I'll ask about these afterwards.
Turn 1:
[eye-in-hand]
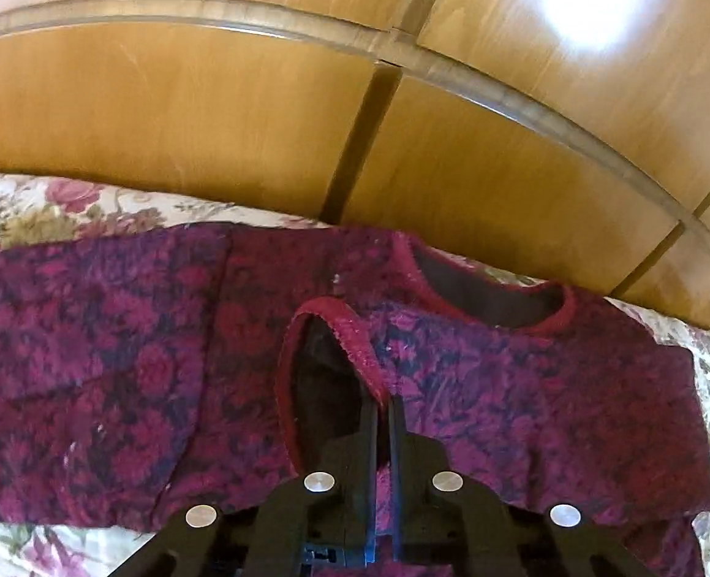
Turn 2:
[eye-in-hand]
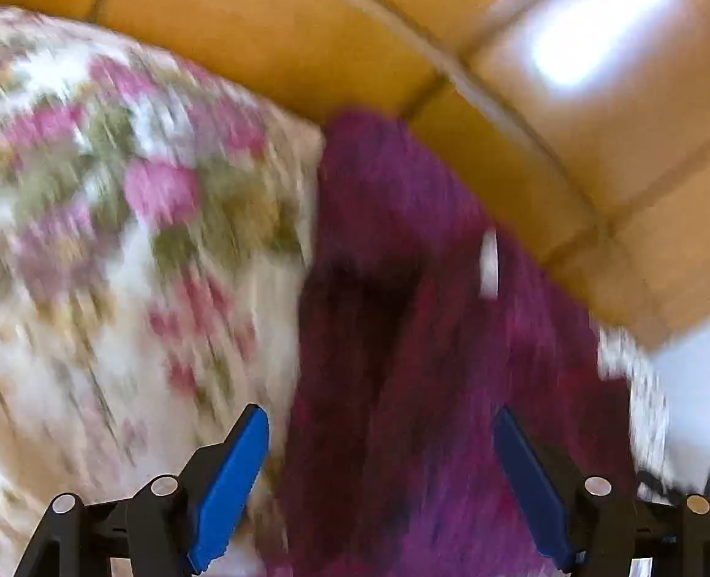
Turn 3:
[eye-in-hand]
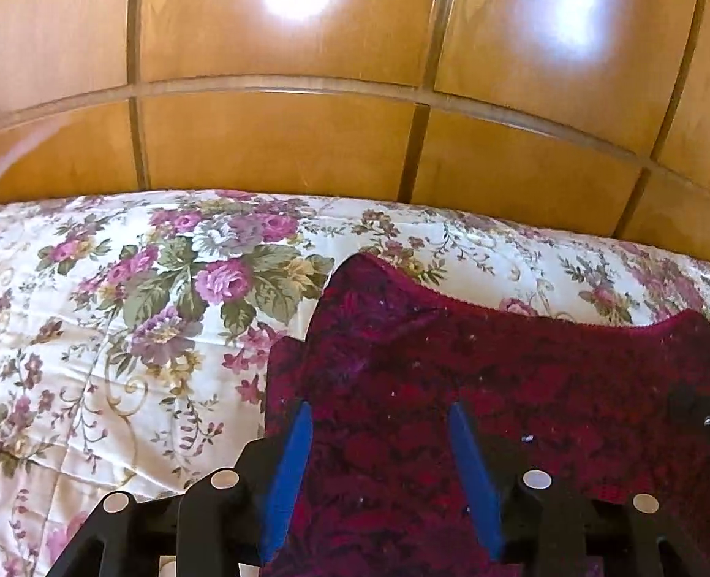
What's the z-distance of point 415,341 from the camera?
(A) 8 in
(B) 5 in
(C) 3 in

(A)

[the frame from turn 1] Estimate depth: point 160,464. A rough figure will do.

5 in

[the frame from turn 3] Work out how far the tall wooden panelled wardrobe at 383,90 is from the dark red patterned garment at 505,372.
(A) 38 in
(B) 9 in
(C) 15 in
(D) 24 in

(C)

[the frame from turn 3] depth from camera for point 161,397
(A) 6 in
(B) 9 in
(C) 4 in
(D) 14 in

(B)

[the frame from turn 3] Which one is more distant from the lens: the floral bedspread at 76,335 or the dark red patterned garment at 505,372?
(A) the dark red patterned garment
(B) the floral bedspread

(B)

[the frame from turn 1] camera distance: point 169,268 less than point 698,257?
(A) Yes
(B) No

(A)

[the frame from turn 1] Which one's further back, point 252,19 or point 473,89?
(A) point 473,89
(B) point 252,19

(A)

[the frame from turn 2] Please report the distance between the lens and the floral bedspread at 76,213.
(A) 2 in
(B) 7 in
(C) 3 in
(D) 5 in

(B)

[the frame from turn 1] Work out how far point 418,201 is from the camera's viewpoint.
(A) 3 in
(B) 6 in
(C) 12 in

(C)

